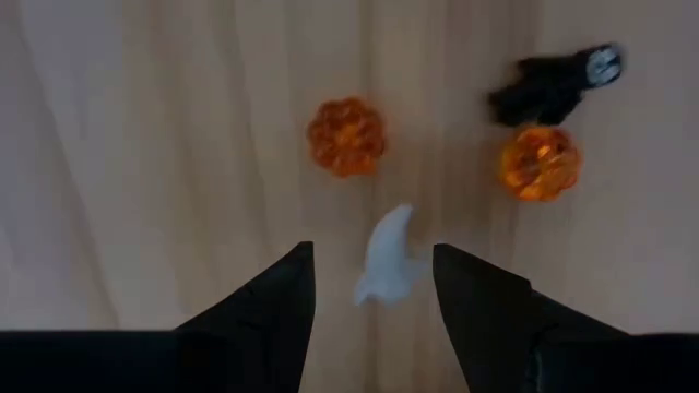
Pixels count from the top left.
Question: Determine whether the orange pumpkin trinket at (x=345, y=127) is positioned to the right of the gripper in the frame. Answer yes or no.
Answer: No

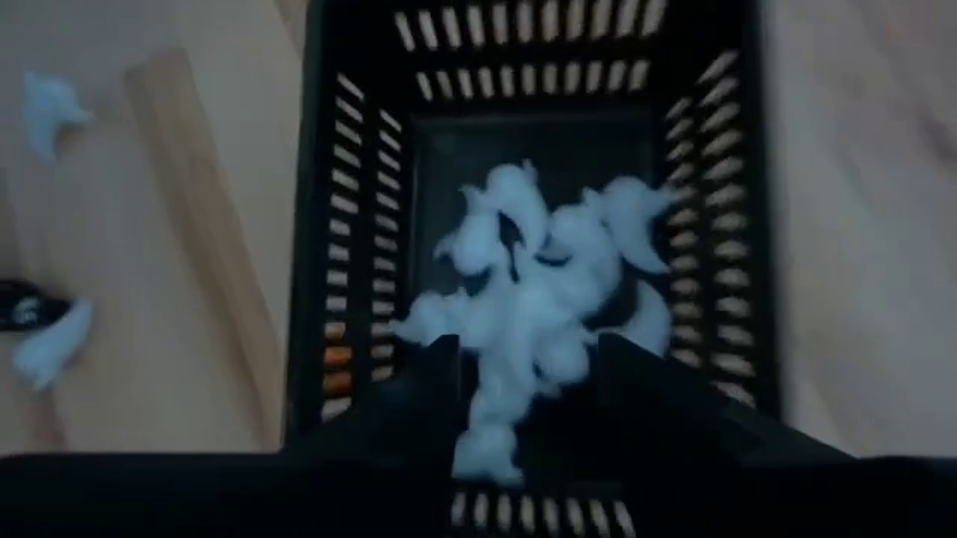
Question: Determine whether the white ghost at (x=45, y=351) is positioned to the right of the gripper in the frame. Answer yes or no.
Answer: No

